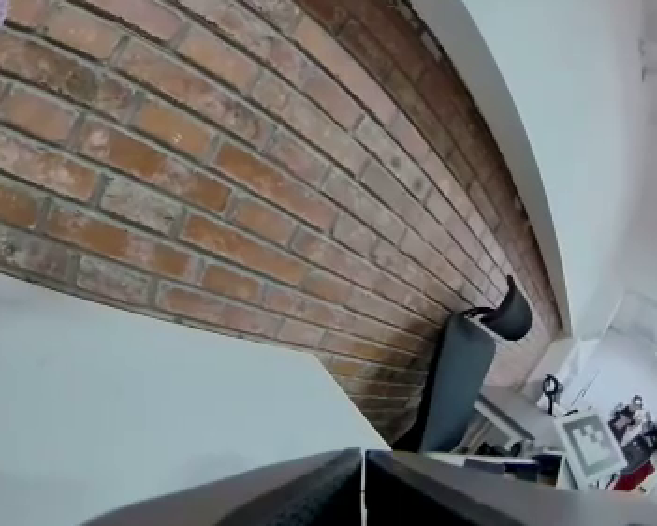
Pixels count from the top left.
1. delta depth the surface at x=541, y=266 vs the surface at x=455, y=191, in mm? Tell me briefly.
514 mm.
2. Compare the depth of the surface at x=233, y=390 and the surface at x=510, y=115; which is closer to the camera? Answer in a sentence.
The surface at x=233, y=390 is the nearer one.
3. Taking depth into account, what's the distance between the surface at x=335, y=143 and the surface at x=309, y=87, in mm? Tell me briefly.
Just about 104 mm.
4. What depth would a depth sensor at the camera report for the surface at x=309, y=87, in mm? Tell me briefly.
About 440 mm.
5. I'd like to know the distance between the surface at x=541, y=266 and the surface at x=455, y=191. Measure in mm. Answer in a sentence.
It comes to 925 mm.
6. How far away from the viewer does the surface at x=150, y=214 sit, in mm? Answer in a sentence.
The camera is 391 mm from the surface at x=150, y=214.
